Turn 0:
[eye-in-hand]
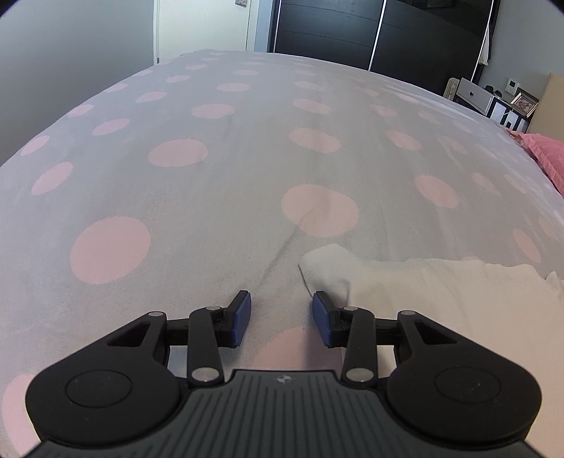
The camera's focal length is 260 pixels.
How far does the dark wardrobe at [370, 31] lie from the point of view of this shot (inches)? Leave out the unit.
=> 58.4
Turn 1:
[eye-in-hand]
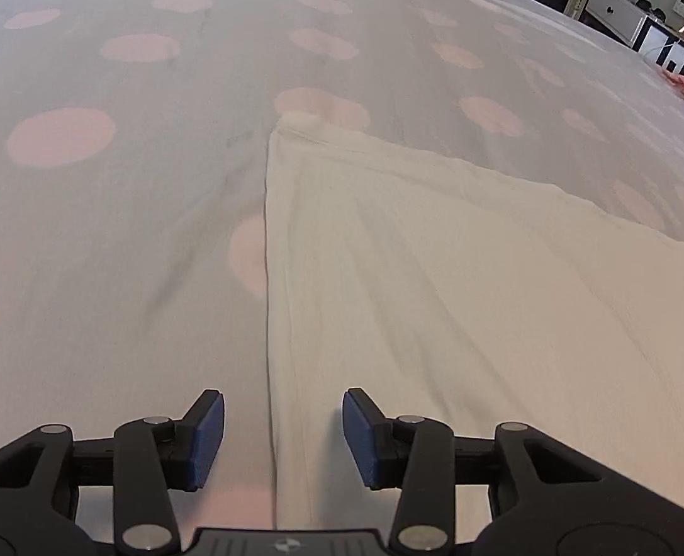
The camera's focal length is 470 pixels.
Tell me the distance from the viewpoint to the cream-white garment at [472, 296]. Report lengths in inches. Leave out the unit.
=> 9.3
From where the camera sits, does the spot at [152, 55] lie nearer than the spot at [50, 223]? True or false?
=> false
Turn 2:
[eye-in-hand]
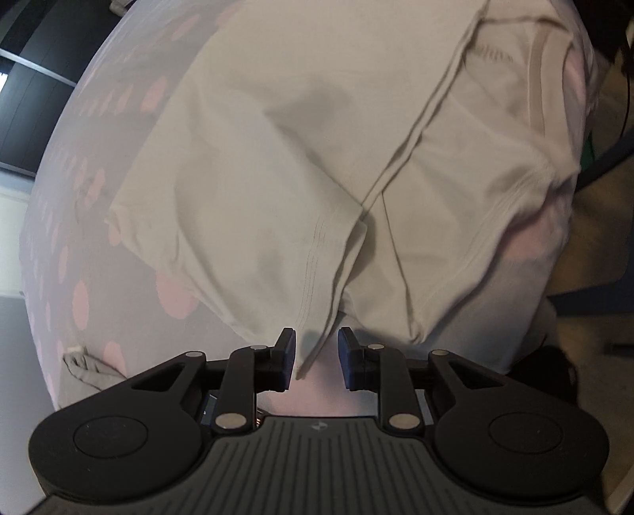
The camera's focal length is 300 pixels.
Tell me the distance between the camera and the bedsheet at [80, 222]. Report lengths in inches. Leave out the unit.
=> 14.5
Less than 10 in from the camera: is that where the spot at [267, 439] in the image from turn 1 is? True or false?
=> true
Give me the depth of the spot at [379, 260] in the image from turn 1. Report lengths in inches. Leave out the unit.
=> 9.3
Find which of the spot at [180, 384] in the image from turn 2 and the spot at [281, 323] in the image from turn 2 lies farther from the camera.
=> spot at [281, 323] in the image from turn 2
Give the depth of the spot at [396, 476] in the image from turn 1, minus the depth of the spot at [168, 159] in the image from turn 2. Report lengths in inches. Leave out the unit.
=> -6.0
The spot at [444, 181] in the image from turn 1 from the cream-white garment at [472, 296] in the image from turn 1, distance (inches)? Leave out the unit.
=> 3.8
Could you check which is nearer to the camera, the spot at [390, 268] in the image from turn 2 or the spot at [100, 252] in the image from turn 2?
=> spot at [390, 268] in the image from turn 2
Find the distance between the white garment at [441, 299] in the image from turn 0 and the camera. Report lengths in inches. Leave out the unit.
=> 6.7
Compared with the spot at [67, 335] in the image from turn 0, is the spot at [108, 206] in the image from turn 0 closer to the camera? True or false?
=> false
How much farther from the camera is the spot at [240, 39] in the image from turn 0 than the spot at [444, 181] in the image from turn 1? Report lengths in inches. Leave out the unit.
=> 52.9
